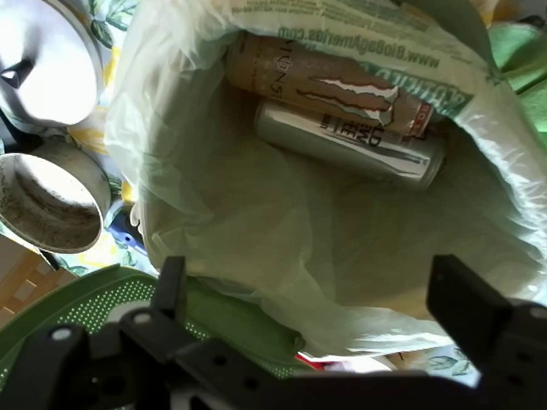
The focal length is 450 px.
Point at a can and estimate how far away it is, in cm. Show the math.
Position in the image: (393, 158)
Endpoints: (255, 125), (440, 165)
Size in the image = sqrt((440 - 255)^2 + (165 - 125)^2) = 189 px
Physical size ≈ 15.3 cm
Distance from the camera = focal length * physical size / size in the image = 450 * 15.3 / 189 = 36.4 cm
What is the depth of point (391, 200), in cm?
41.5
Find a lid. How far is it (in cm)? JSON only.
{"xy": [25, 38], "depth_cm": 47.2}
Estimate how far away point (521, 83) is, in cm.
38.2
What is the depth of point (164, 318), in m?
0.115
